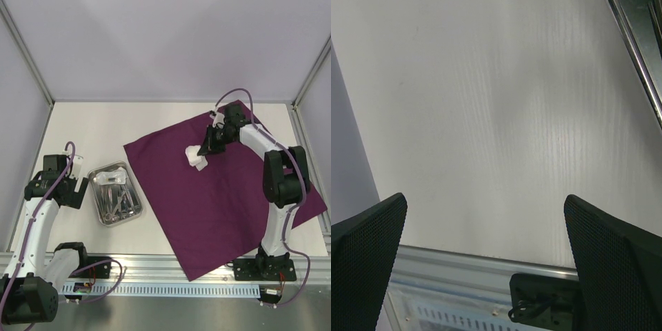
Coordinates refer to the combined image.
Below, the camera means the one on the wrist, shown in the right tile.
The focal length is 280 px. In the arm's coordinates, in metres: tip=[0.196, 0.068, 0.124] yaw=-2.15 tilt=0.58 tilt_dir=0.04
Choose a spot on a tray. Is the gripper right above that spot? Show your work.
Tray: pixel (653, 94)
Going straight down, the gripper lands at: (532, 136)
Offset right in the picture ~ 0.088 m
Offset up in the picture ~ 0.043 m
Picture right, in the arm's axes = (cos(yaw), sin(yaw)) = (cos(-2.15), sin(-2.15)) = (-0.547, -0.837)
Picture up, in the arm's axes = (-sin(yaw), cos(yaw)) = (0.837, -0.547)
Move = offset right * picture right + offset up * picture up = 0.088 * (-0.547, -0.837) + 0.043 * (0.837, -0.547) = (-0.012, -0.097) m
Goal = tip + move = (0.196, 0.068) + (-0.012, -0.097) = (0.184, -0.029) m
Distance to move = sqrt((-0.012)**2 + (-0.097)**2) = 0.098 m
Lined up (within 0.02 m)? 0.098 >= 0.02, so no
